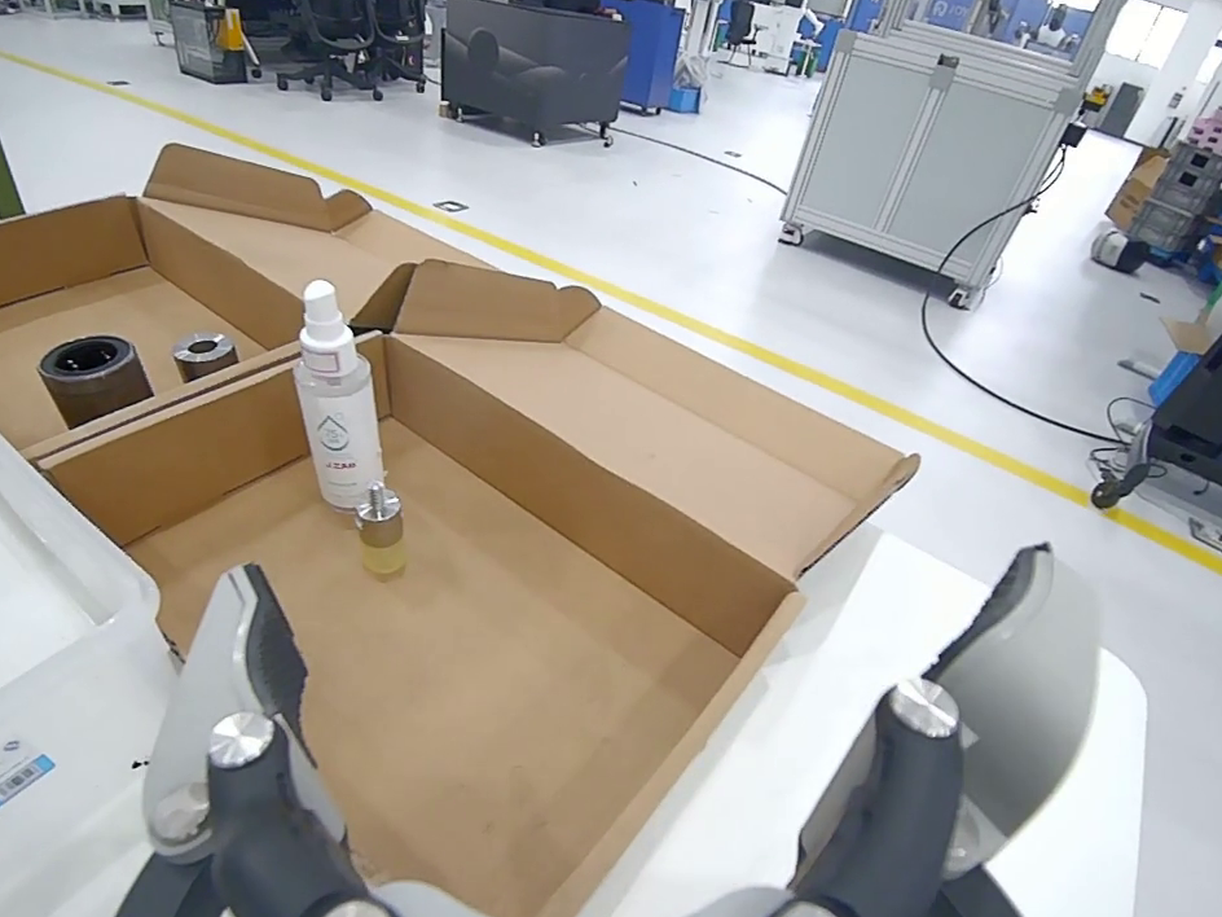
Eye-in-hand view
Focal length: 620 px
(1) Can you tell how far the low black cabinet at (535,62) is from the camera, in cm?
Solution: 311.3
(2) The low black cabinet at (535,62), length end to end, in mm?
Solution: 1053
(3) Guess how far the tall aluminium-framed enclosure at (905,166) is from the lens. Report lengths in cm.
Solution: 251.4
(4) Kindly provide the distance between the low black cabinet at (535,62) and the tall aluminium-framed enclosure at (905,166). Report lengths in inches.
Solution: 76.7
